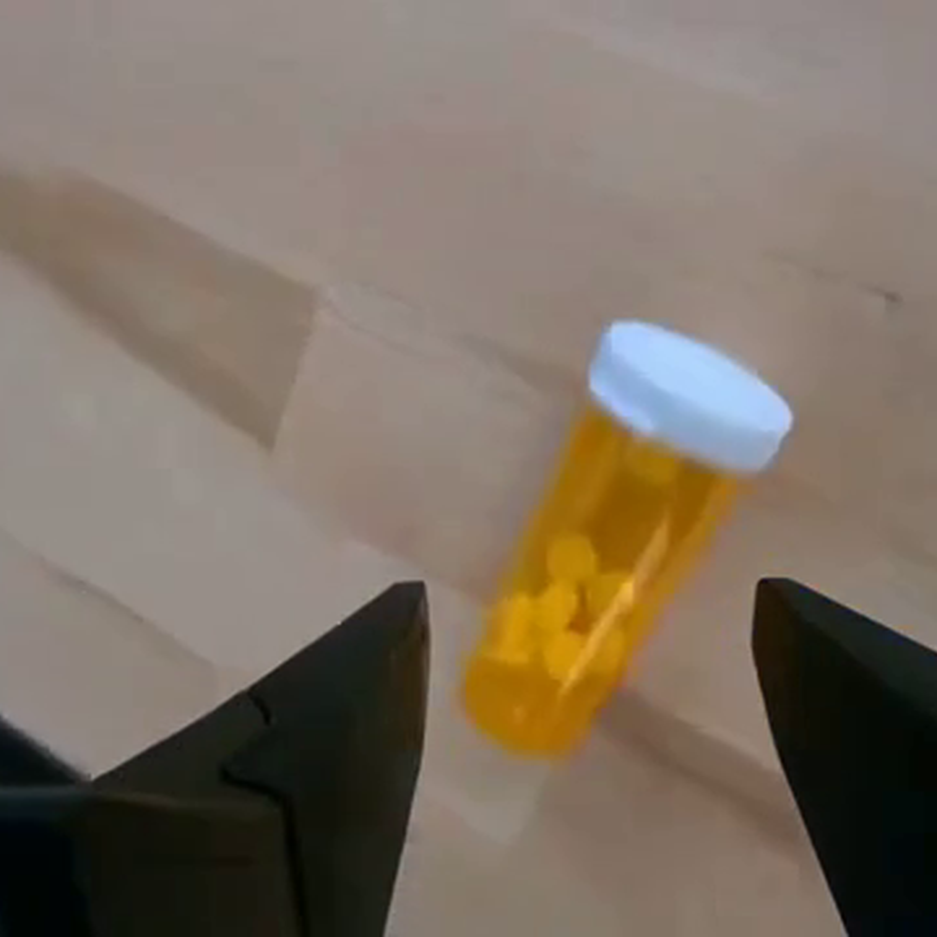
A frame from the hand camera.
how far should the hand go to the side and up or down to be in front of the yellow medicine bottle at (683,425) Right 0.4 inches, then up 0.9 inches
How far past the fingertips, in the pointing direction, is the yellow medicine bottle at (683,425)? 0.4 inches
